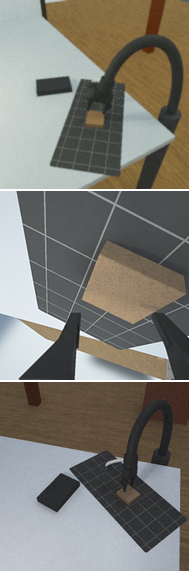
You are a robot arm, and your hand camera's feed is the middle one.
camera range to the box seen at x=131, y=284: 0.106 meters
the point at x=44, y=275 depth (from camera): 0.187 meters
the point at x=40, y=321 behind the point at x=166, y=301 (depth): 0.307 meters
